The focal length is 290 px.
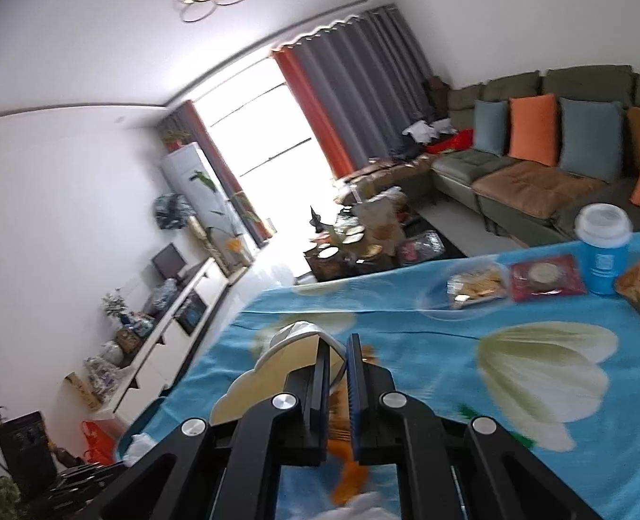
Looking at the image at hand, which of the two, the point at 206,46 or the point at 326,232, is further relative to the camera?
the point at 206,46

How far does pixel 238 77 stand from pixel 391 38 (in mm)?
1848

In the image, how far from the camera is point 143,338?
163.8 centimetres

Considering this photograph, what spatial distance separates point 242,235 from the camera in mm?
3227

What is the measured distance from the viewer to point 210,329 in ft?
7.262

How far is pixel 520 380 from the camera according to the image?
155mm

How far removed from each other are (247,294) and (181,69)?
7.486 feet

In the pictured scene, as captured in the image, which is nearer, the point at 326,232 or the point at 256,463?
the point at 256,463

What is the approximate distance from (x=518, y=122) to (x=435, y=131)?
1131 millimetres

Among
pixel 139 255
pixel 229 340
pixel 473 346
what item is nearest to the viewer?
pixel 473 346

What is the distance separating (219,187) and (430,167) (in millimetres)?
2249

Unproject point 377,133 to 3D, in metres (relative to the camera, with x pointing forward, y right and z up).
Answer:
(3.038, 0.637, 1.443)

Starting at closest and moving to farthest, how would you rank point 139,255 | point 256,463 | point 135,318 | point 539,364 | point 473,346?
point 256,463, point 539,364, point 473,346, point 135,318, point 139,255

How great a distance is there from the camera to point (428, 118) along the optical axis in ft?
8.916

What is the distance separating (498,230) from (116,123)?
337.2cm

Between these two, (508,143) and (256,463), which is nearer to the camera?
(256,463)

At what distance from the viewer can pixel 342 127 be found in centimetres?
303.9

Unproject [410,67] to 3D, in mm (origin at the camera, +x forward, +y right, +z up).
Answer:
(2652, 974, 2188)

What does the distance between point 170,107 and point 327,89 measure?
1.831 meters

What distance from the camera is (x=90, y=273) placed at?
5.245 feet

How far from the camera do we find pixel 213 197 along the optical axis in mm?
2984

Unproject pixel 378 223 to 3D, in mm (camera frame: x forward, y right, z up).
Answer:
(1033, 211, 134)

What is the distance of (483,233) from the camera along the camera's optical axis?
148.2cm
